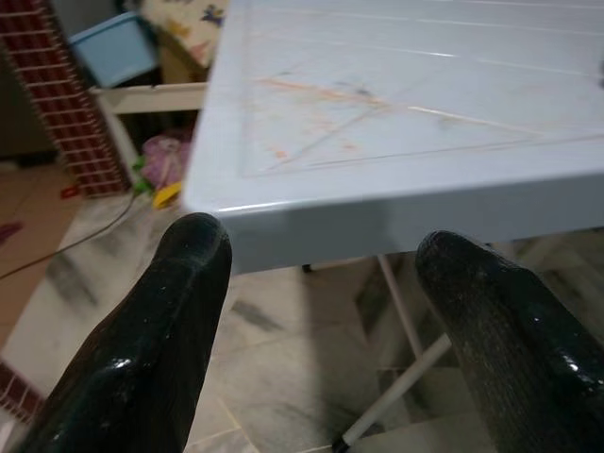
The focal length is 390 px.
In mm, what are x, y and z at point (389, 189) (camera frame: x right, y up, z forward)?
(41, 19, 186)

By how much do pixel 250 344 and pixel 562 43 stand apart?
847mm

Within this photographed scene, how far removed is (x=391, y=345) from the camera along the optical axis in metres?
0.923

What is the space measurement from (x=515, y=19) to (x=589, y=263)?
96.4 cm

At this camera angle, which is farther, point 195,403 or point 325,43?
point 325,43

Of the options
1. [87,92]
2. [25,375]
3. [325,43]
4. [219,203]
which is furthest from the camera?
[87,92]

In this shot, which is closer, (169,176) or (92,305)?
(92,305)

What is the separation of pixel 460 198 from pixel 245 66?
22.4cm

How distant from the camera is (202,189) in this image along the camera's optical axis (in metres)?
0.196

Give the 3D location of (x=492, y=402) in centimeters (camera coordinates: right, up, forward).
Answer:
(3.5, -3.2, 7.1)

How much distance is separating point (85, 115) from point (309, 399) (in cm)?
116.5

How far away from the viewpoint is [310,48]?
355 millimetres

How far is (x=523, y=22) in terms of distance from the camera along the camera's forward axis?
15.76 inches

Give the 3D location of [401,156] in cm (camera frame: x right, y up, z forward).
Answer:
(5.2, 4.0, 20.8)

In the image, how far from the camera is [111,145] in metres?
1.409

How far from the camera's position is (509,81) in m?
0.280

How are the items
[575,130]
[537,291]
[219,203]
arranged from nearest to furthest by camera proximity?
[537,291], [219,203], [575,130]

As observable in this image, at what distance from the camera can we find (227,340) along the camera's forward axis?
967mm

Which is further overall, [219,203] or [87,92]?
[87,92]

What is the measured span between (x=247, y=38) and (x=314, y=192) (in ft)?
0.896

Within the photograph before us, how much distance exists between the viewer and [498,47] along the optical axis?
13.35 inches

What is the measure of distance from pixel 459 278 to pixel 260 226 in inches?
4.57

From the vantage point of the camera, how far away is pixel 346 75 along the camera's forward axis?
301 millimetres
